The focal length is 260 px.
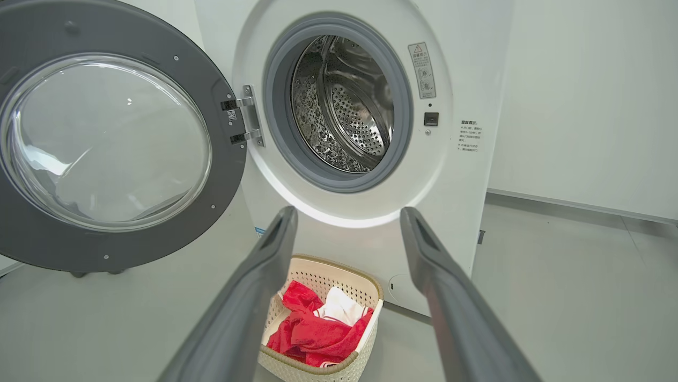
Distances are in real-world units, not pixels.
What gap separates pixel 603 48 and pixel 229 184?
100.9cm

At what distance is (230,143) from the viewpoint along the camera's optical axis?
0.566 m

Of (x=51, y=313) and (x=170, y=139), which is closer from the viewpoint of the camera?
(x=170, y=139)

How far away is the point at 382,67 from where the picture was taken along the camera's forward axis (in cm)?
42.3

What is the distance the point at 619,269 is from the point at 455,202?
0.678 metres

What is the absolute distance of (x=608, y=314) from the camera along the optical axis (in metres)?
0.578

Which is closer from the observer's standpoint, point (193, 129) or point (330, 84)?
point (193, 129)

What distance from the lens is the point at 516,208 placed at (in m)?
1.017

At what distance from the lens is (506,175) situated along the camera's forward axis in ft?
3.061

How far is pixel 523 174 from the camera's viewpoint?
904 mm

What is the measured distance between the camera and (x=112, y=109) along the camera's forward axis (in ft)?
1.335

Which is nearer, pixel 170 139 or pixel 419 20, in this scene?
pixel 419 20

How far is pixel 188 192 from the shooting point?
51.9cm

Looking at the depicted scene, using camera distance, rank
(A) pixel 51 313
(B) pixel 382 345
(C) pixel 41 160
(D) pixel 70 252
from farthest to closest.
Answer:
(A) pixel 51 313
(B) pixel 382 345
(D) pixel 70 252
(C) pixel 41 160

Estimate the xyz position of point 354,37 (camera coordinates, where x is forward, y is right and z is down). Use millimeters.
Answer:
(428, 23, -241)

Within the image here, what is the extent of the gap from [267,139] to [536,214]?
3.228 ft

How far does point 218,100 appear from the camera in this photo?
20.83 inches

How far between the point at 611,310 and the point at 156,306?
1.159 m

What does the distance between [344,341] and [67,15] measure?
2.210ft

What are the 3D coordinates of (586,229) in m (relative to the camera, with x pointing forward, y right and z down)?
(0.868, 0.835, 0.129)

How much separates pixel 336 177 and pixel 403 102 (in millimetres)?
219

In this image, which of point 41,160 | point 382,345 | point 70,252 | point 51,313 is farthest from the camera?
point 51,313

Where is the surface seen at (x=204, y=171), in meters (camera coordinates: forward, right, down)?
(0.532, -0.273, -0.042)
